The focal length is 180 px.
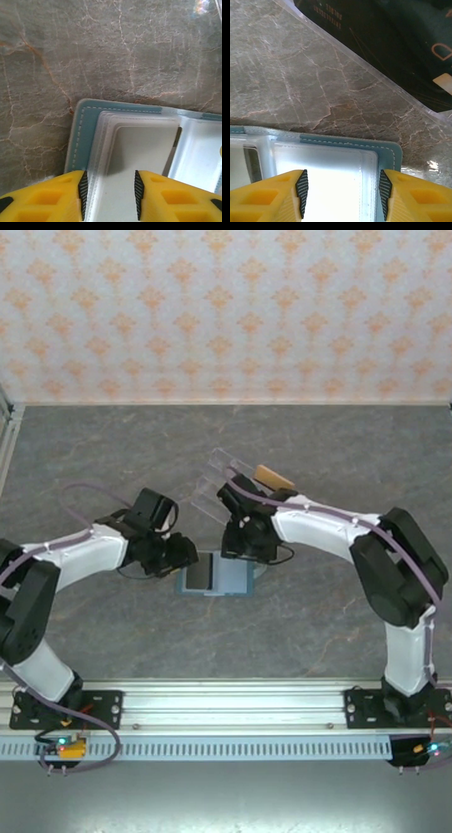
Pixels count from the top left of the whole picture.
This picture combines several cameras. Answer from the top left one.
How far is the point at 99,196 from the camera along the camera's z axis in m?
0.098

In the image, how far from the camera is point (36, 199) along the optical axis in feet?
0.221

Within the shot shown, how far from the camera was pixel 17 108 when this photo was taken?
8.1 cm

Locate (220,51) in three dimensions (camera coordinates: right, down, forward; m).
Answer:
(0.082, -0.045, 0.136)

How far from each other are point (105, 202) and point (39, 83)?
2.83 inches

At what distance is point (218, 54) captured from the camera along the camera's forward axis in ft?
0.445

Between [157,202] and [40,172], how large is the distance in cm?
6.2

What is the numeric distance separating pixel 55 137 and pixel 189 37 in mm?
103

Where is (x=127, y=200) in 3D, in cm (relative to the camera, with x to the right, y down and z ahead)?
(1.0, 5.4, 10.9)

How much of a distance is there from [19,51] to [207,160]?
14.9 centimetres

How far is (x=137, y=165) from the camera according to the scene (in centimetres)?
10.5

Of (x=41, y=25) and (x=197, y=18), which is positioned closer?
(x=41, y=25)

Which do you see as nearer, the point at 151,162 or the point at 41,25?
the point at 41,25

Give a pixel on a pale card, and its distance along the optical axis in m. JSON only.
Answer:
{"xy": [145, 148], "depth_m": 0.104}

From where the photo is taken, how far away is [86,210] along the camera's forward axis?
97mm

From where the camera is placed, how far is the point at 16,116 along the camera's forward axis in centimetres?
8.2

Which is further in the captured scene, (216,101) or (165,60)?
(216,101)

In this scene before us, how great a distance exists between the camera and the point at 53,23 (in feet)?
0.257
